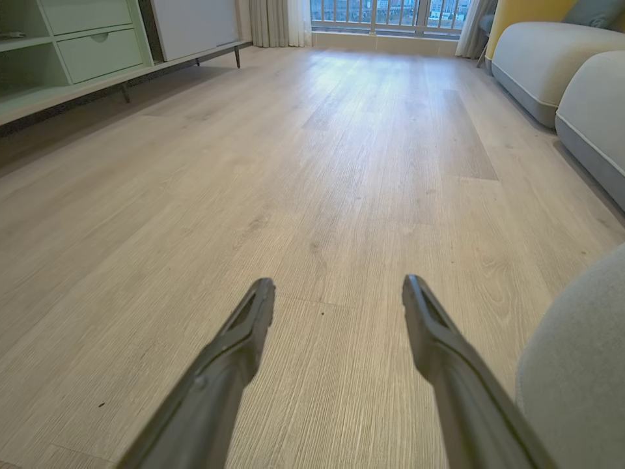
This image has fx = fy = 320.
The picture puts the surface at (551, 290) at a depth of 60.6 centimetres.
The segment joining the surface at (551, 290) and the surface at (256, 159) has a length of 92.1 centimetres.
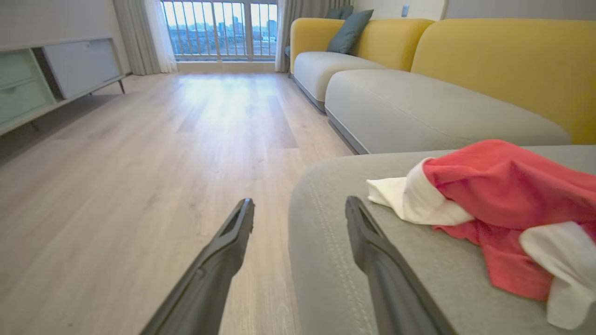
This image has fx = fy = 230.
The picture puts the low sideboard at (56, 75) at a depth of 139.4 centimetres.
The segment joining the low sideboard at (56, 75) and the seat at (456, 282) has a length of 216.5 centimetres.
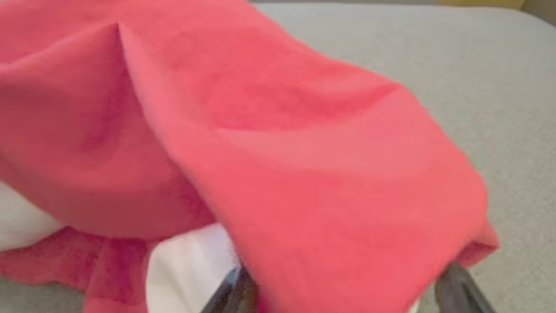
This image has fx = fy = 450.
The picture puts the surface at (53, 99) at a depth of 13.9 centimetres.
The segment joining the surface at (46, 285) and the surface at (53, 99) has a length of 8.5 centimetres.
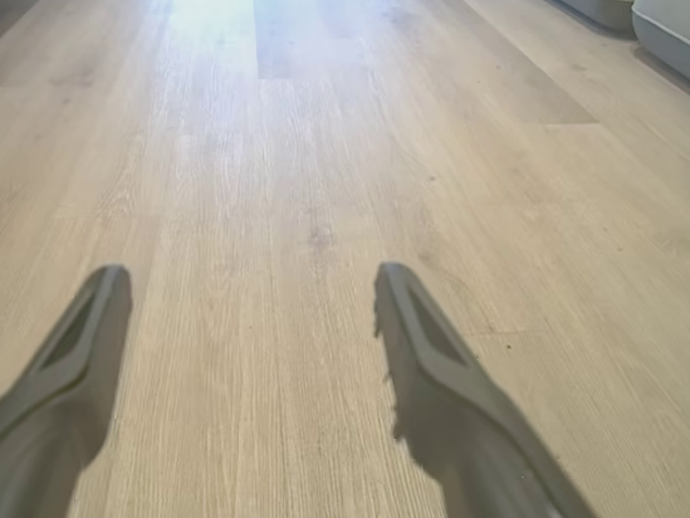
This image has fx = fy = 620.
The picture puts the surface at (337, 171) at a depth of 117.5 centimetres.
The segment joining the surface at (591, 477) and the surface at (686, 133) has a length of 94.6 centimetres.
